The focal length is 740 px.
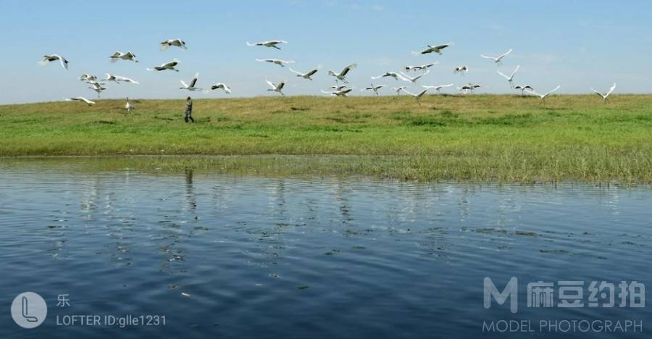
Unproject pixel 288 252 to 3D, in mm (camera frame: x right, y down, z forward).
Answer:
(-731, 1625, 14516)

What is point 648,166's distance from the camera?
28219mm

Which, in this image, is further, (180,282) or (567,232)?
(567,232)

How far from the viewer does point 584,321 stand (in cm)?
998

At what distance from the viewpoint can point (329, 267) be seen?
43.1ft

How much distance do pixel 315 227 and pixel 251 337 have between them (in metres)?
8.37

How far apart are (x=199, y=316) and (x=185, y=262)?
3469 mm

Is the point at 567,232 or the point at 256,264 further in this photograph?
the point at 567,232

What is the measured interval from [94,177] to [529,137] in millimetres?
24399

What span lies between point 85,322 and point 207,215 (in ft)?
31.0

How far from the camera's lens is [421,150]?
127ft

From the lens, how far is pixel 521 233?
16.5m

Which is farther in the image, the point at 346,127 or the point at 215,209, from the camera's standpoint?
the point at 346,127

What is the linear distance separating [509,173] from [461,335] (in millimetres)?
18437

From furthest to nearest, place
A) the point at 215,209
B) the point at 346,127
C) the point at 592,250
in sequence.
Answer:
1. the point at 346,127
2. the point at 215,209
3. the point at 592,250

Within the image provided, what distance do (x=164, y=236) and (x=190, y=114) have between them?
41843mm

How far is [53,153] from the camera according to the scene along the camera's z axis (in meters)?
41.9

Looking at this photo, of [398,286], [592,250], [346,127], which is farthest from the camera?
[346,127]

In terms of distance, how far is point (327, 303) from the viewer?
35.6ft

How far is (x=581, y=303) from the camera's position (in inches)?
425

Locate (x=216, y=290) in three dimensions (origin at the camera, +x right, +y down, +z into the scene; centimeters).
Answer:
(-169, 189, 1152)

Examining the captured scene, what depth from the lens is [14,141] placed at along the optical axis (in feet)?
146

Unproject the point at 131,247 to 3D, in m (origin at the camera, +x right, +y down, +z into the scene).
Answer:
(-3.94, 1.58, 15.02)
